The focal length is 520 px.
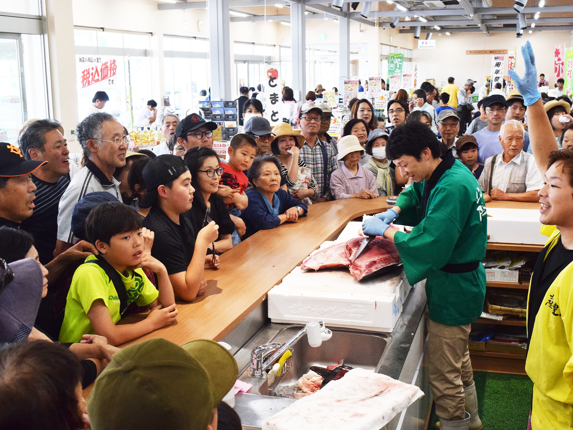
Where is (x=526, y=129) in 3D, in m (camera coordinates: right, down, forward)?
(3.29, -1.17, 7.14)

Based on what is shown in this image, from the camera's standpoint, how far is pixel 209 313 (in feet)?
7.48

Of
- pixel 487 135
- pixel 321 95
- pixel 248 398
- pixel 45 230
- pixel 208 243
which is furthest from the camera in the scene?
pixel 321 95

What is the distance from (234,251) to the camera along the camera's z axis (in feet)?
10.7

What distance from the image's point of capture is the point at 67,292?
7.45 feet

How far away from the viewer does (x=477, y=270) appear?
9.22 ft

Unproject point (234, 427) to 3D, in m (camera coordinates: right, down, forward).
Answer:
(-0.11, 0.45, 1.12)

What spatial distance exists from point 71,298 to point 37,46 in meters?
6.61

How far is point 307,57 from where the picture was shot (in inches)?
961

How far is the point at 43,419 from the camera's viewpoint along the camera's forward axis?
981mm

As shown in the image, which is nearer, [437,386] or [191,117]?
[437,386]

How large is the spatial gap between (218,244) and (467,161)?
2.61m

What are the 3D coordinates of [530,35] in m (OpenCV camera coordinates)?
(12.67, -9.35, 27.14)

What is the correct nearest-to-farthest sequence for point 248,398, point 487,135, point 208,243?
1. point 248,398
2. point 208,243
3. point 487,135

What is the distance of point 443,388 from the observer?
2902mm

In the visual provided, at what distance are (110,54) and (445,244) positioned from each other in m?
13.6

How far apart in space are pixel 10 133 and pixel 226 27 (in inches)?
161

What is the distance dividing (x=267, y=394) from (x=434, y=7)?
17.2m

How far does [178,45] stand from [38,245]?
15236 millimetres

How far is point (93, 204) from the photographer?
94.3 inches

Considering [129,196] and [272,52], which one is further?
[272,52]

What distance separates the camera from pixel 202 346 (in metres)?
1.05

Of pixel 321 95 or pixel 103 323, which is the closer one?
pixel 103 323
